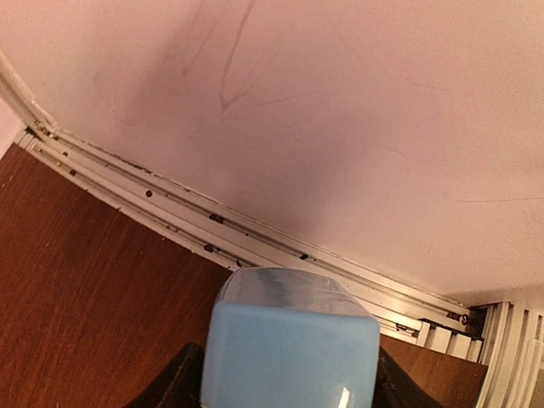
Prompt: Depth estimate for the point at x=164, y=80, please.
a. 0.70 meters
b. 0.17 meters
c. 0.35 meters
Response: b

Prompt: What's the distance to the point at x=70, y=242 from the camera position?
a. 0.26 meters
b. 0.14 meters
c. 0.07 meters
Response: a

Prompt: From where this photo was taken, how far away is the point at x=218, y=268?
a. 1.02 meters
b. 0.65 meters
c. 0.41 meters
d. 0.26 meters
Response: d

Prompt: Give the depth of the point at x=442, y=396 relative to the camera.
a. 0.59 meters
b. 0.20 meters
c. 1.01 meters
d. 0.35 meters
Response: b

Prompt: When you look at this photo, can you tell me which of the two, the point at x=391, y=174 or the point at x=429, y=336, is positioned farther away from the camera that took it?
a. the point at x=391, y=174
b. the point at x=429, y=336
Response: b

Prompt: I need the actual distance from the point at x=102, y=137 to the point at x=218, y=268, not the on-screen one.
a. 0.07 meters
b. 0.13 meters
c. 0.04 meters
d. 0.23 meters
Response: d

